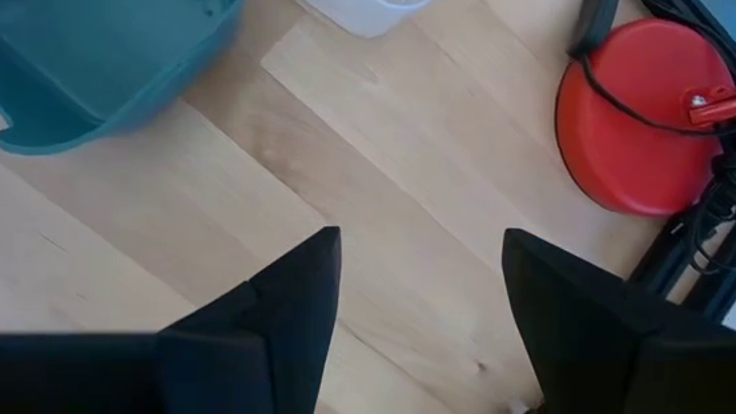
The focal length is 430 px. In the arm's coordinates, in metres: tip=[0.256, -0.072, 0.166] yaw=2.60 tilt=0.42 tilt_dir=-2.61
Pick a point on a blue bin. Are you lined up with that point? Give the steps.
Blue bin: at (92, 33)
Where the gripper would land: (344, 203)
Offset right in the image ≈ -0.150 m
Offset up in the image ≈ 0.102 m
Image right, in the arm's axes = (cos(yaw), sin(yaw)) = (cos(2.60), sin(2.60)) = (-0.857, 0.516)
Image up, in the arm's axes = (-sin(yaw), cos(yaw)) = (-0.516, -0.857)
Move = offset right · image right + offset up · image up = -0.150 · (-0.857, 0.516) + 0.102 · (-0.516, -0.857) = (0.076, -0.165) m
New position = tip + move = (0.256, -0.072) + (0.076, -0.165) = (0.332, -0.237) m
Length of the move = √(0.076² + (-0.165)²) = 0.182 m
Lined up (within 0.02 m)? 0.182 ≥ 0.02, so no
